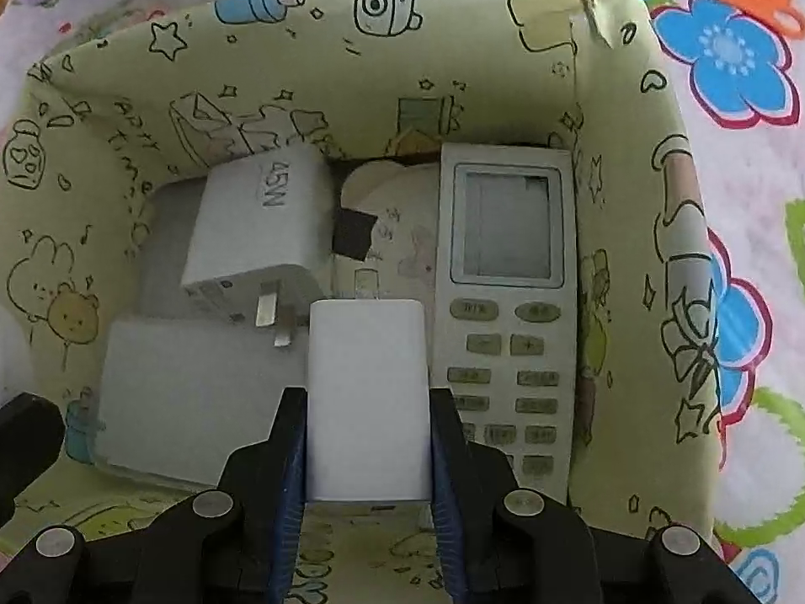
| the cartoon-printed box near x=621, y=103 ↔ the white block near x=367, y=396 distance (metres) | 0.090 |
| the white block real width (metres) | 0.025 |
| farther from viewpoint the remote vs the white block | remote |
